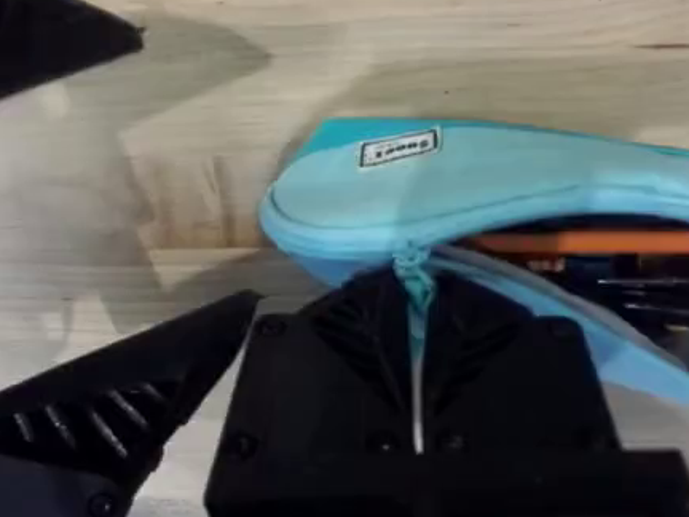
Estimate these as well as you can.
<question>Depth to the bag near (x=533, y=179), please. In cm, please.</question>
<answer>18.5 centimetres</answer>
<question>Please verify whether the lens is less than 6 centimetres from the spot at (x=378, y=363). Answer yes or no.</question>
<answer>no</answer>
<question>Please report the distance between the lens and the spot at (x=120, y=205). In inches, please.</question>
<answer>12.0 inches</answer>
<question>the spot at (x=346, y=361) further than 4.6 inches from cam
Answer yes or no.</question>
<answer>yes</answer>
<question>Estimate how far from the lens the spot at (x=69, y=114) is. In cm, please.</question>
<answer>30.2 centimetres</answer>
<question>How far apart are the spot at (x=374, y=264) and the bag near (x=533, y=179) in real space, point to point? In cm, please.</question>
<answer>6.0 centimetres</answer>
